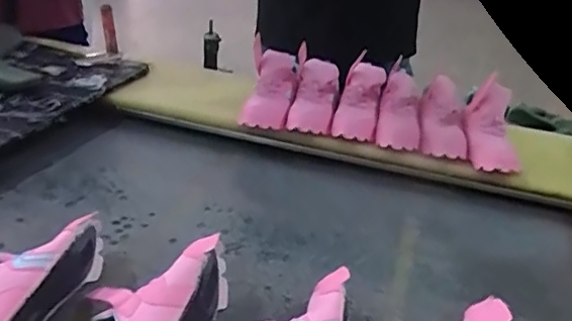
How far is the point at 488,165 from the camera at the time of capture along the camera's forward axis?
104.5 centimetres

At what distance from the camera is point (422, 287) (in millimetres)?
797

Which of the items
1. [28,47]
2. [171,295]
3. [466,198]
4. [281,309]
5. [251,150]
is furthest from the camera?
[28,47]

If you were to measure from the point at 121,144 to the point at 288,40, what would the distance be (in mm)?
475

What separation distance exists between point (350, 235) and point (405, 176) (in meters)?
0.237

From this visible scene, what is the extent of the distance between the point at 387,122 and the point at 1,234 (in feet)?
2.297

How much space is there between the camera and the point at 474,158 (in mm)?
1056

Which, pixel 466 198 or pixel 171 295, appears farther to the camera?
pixel 466 198

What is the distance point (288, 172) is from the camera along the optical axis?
108.2cm

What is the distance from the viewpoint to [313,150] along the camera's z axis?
1103 millimetres

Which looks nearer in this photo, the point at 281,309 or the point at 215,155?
the point at 281,309

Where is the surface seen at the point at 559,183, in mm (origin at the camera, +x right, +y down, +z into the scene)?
(482, 40, 1038)

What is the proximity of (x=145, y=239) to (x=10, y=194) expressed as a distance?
234mm

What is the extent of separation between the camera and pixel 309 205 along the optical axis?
97.2 cm

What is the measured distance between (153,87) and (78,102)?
18.3 cm

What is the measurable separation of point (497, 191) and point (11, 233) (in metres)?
0.793

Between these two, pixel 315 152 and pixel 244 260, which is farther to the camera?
pixel 315 152

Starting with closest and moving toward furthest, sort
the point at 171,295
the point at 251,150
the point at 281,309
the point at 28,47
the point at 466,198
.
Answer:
the point at 171,295 → the point at 281,309 → the point at 466,198 → the point at 251,150 → the point at 28,47

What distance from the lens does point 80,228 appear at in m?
0.733

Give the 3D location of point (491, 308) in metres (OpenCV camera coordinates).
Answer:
(0.227, 0.163, 0.649)

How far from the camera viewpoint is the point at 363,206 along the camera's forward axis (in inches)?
38.92

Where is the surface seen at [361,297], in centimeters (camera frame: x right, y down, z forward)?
(9.9, 18.1, 77.6)

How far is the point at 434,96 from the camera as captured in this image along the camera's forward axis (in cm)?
109.4
